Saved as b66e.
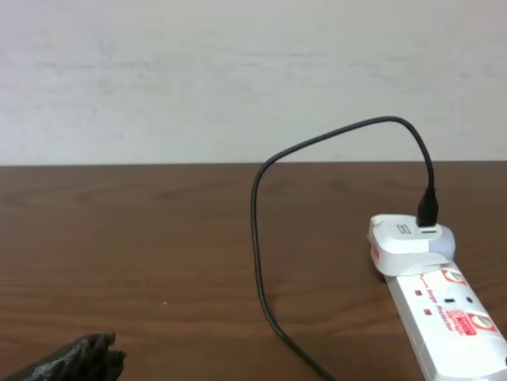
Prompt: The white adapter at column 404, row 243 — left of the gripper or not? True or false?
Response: False.

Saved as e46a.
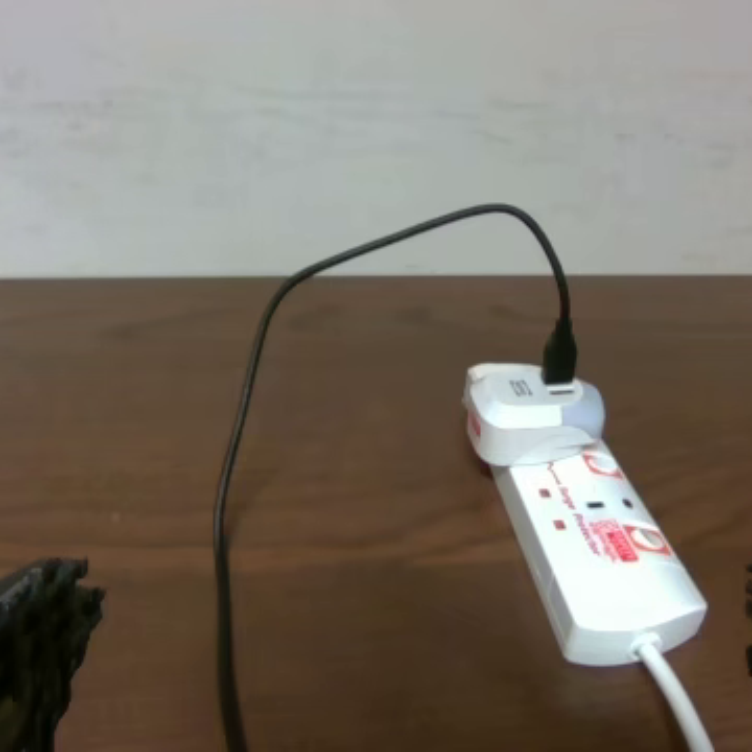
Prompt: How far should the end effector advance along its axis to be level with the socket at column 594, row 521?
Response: 18.9 cm.

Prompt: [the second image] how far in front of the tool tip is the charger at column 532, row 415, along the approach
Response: 23.4 cm.

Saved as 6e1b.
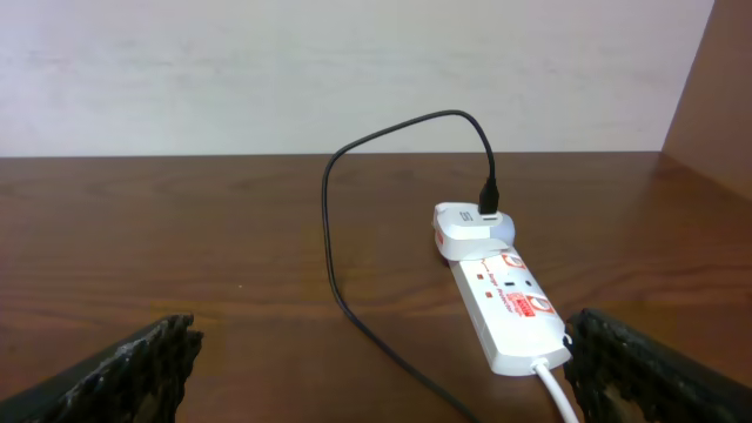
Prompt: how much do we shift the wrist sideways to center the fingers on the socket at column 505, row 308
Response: Right 10.3 cm.

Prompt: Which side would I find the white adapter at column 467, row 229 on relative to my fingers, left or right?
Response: Right.

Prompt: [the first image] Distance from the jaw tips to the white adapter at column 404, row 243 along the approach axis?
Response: 23.2 cm.

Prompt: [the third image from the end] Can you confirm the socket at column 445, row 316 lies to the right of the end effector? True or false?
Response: True.

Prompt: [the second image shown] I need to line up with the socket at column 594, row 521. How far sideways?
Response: Right 8.6 cm.

